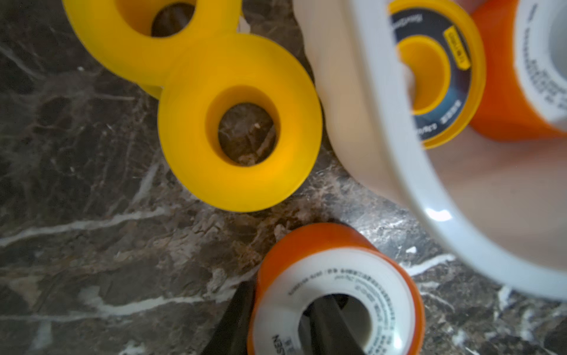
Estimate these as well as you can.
| closer to viewer pixel (215, 80) vs pixel (174, 332) | pixel (215, 80) |
| farther of pixel (164, 44) and pixel (115, 172) | pixel (115, 172) |
| point-to-point distance pixel (178, 285)–pixel (231, 42) | 10.4 centimeters |
| distance between pixel (215, 80) and pixel (164, 44) | 2.1 centimeters |
| 3D dist pixel (174, 332) to pixel (115, 172) | 8.0 centimeters |
| nearer item, pixel (231, 42) vs pixel (178, 285) | pixel (231, 42) |
| pixel (245, 310) distance from lens | 7.4 centimeters |
